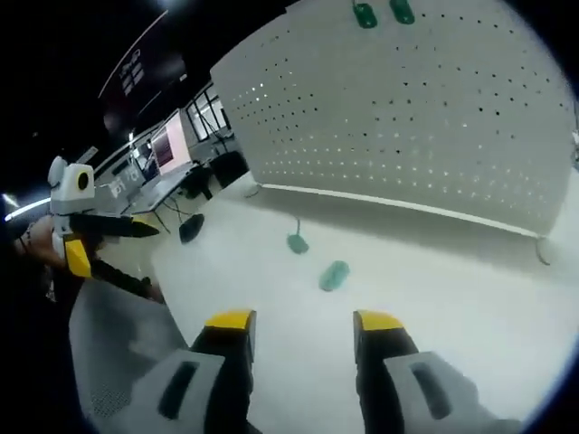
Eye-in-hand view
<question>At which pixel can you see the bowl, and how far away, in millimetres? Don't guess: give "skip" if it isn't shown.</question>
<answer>skip</answer>
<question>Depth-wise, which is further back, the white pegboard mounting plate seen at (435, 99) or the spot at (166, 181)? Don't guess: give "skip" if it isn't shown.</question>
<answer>the spot at (166, 181)</answer>
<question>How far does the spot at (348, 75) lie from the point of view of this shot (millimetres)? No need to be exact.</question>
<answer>208 mm</answer>
